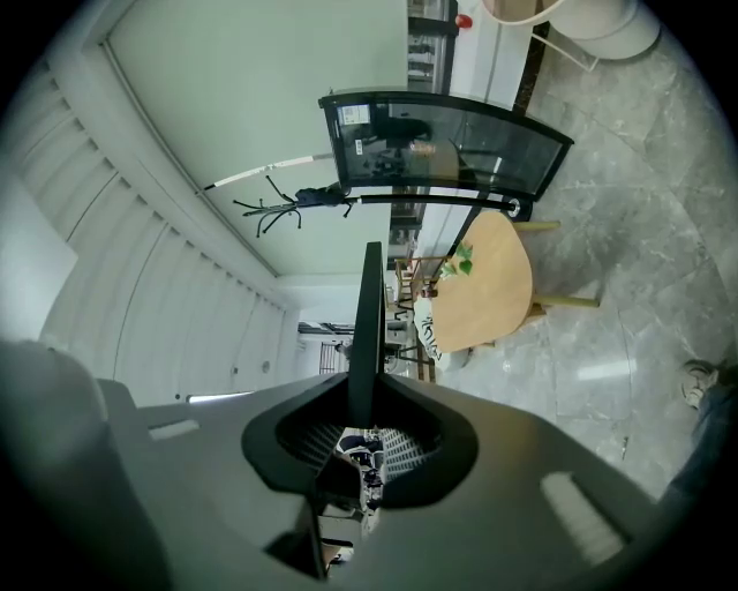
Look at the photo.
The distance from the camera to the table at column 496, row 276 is 0.55 meters.
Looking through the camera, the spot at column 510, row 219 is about 0.46 meters away.
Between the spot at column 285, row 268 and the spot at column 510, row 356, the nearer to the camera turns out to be the spot at column 510, row 356.
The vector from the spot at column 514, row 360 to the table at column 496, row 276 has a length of 0.78 meters.
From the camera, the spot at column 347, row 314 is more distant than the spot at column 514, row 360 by 3.01 meters.
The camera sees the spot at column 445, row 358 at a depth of 1.55 meters.
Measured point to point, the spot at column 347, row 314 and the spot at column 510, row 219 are 3.63 meters apart.
